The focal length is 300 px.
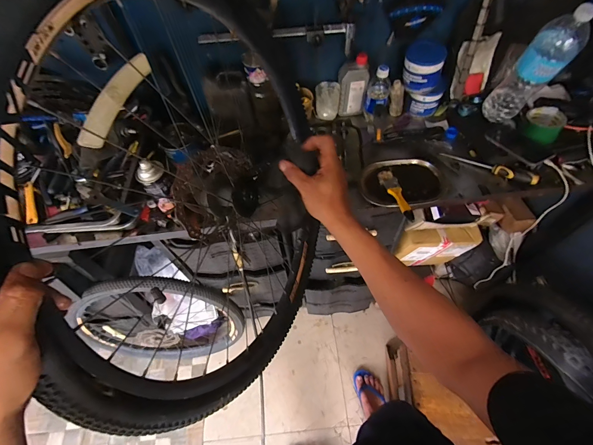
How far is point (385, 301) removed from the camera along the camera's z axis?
0.418 m

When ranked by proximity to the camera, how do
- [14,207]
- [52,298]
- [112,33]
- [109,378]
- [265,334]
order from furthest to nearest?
1. [112,33]
2. [265,334]
3. [109,378]
4. [52,298]
5. [14,207]

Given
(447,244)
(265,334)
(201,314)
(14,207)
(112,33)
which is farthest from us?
(201,314)

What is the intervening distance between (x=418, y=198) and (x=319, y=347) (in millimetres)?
925

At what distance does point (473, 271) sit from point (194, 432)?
1.342 metres

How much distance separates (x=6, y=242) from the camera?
230 mm

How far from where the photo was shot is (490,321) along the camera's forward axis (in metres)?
1.120

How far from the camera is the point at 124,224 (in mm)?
728

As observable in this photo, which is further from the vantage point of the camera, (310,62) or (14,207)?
(310,62)

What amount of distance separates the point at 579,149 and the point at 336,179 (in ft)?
2.520

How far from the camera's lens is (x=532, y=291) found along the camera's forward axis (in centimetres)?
100.0

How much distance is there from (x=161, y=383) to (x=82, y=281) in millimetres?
782

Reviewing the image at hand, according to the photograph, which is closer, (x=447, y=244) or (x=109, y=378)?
(x=109, y=378)

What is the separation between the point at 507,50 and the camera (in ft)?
2.707

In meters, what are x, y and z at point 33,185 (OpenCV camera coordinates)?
(-0.669, -0.095, 0.770)

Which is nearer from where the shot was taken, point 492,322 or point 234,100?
point 234,100

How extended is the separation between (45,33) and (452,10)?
2.794ft

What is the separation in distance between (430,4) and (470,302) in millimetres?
1222

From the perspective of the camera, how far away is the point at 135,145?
78.3cm

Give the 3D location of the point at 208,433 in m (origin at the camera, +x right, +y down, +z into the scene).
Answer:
(-0.371, 0.883, 1.268)

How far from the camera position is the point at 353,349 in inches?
56.60

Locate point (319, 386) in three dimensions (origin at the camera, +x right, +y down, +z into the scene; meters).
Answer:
(0.103, 0.722, 1.329)

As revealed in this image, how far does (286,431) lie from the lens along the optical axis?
1.241m
